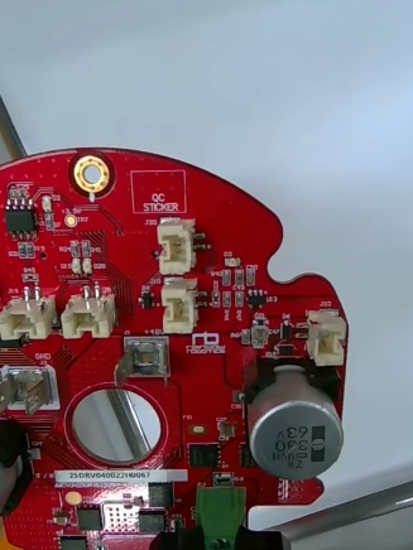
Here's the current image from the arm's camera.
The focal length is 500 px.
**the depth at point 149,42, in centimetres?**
About 15.8 centimetres.

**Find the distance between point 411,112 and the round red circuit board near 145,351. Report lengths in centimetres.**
About 12.5 centimetres.

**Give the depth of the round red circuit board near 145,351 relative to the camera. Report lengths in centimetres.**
About 9.7 centimetres.

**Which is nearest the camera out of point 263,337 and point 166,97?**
Point 263,337.

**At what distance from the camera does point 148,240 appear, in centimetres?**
About 9.2 centimetres.

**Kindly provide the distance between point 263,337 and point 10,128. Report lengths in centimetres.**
About 11.3 centimetres.

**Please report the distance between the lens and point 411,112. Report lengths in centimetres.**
About 16.5 centimetres.

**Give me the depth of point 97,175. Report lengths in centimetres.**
About 8.9 centimetres.

